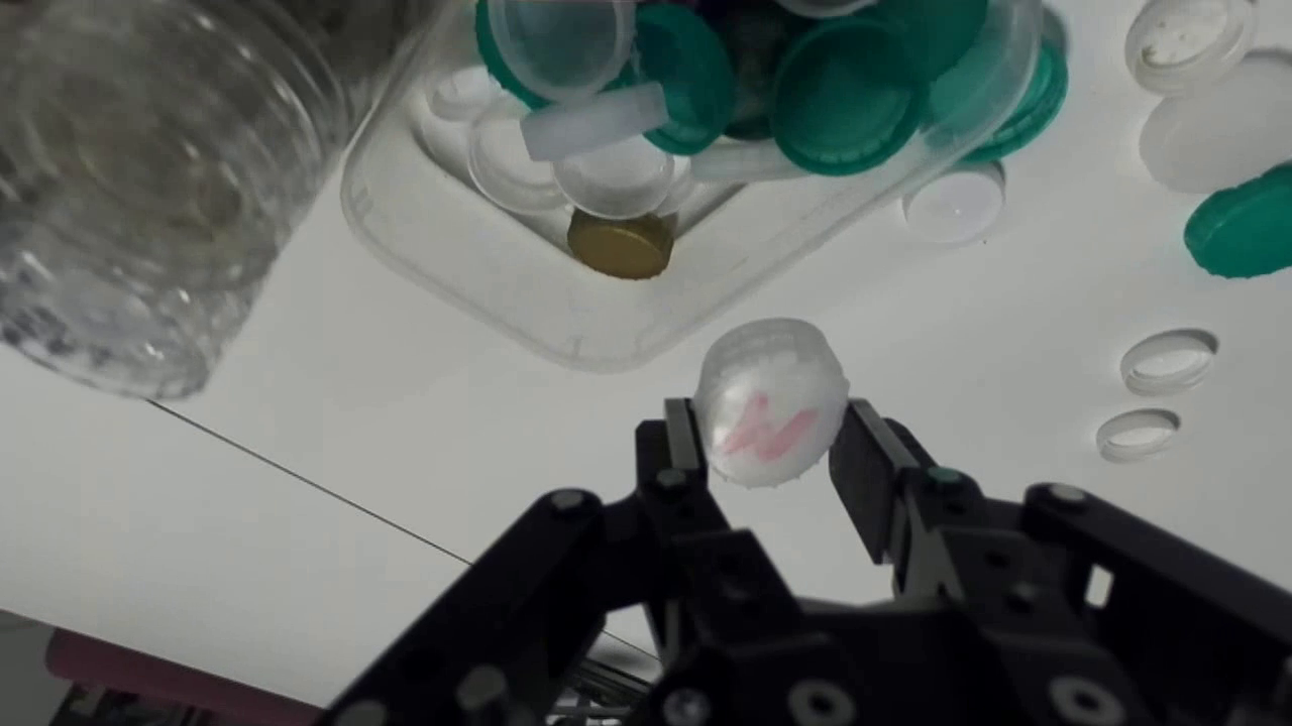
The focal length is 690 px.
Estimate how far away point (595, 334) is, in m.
0.30
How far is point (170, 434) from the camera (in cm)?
44.9
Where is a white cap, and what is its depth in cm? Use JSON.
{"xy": [764, 454], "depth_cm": 16.5}
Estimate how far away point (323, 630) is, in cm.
76.4
